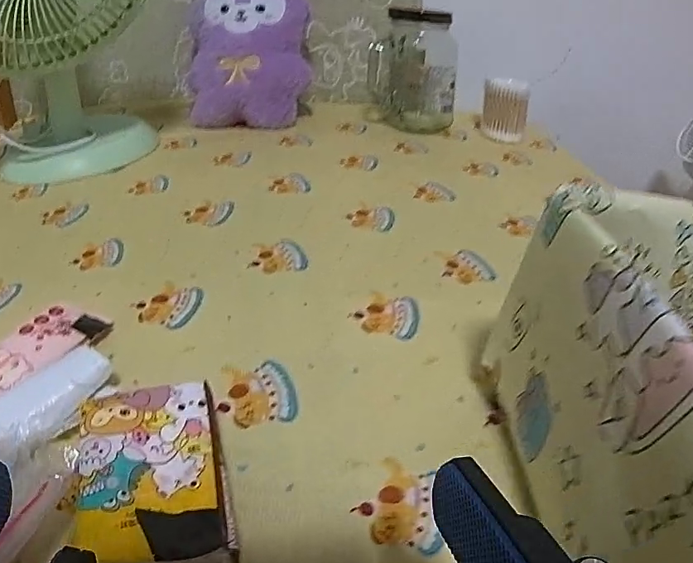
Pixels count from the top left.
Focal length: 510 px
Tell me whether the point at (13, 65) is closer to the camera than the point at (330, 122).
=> yep
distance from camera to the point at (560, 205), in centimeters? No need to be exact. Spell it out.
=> seventeen centimetres
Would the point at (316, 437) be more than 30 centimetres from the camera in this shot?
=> nope
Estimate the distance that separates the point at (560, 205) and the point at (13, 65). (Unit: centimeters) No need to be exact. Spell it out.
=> forty-one centimetres
